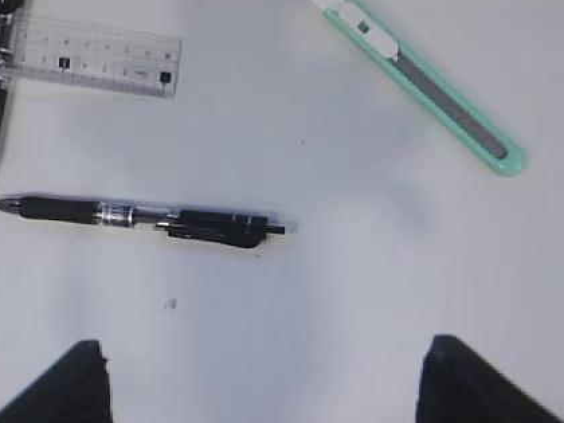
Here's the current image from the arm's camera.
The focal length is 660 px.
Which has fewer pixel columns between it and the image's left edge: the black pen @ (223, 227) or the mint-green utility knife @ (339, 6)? the black pen
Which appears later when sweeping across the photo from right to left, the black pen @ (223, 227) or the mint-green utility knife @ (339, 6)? the black pen
